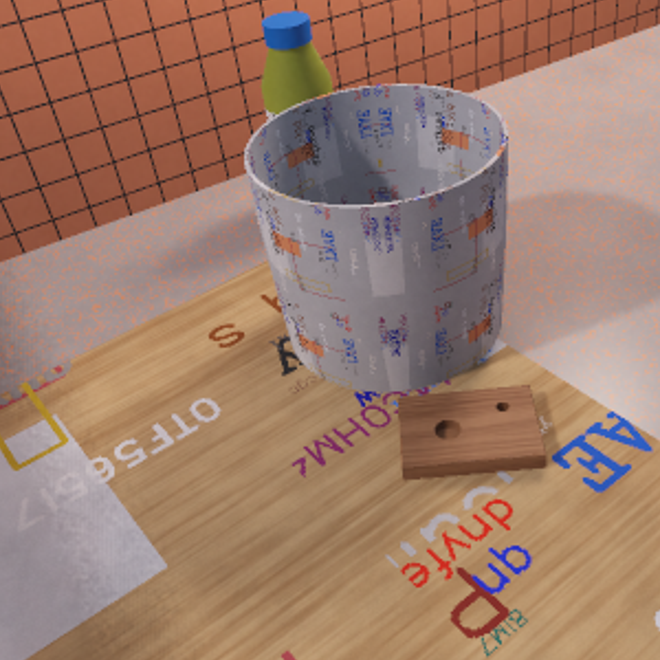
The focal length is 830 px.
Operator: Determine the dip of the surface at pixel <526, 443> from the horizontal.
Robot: 1°.
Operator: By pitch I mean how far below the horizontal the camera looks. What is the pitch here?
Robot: 38°.
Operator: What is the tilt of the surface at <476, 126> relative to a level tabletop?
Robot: 89°.
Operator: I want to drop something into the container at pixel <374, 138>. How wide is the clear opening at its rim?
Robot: 0.13 m.
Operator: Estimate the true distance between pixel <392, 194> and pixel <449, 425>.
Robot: 0.16 m.
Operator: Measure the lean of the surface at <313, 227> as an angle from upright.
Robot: 1°.
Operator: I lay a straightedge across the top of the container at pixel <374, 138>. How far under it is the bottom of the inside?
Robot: 0.11 m.
